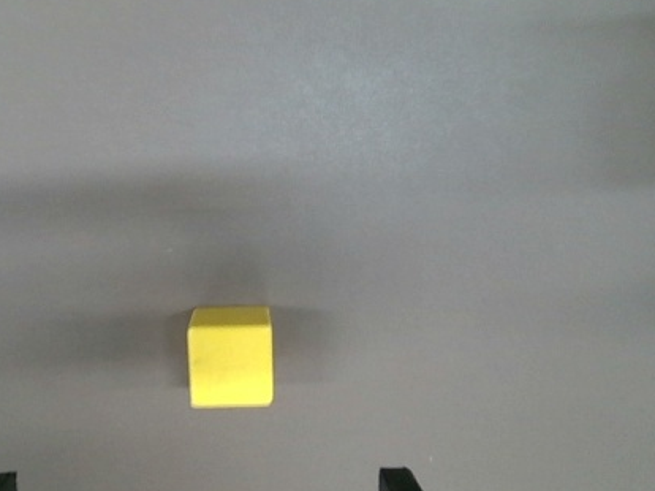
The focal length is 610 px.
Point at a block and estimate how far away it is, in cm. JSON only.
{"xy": [228, 357], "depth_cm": 35.6}
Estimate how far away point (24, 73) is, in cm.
37.6
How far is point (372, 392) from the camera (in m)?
0.406
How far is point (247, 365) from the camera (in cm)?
35.6
